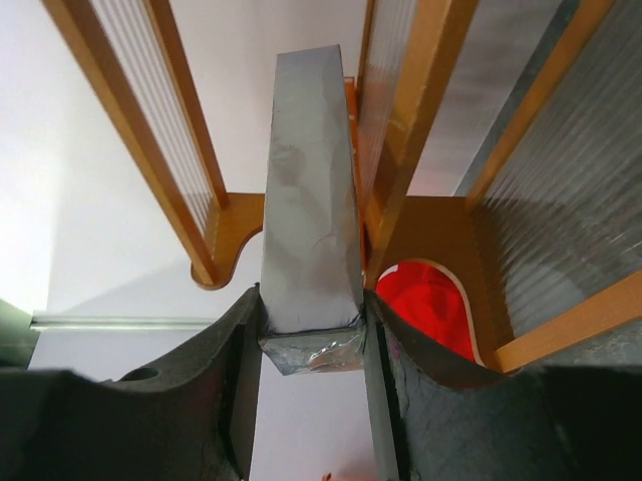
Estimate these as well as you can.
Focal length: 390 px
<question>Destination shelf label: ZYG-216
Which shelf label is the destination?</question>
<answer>The destination shelf label is ZYG-216.</answer>
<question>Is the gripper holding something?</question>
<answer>Yes, it is.</answer>
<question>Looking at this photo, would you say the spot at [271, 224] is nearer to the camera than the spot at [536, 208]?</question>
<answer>Yes.</answer>
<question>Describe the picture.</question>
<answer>A dark two-fingered gripper holds a long silver-grey box-shaped object in front of an orange-brown wooden rack with ribbed translucent panels, with something red behind it.</answer>
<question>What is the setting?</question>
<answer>Indoors, by a wooden rack near a pale wall.</answer>
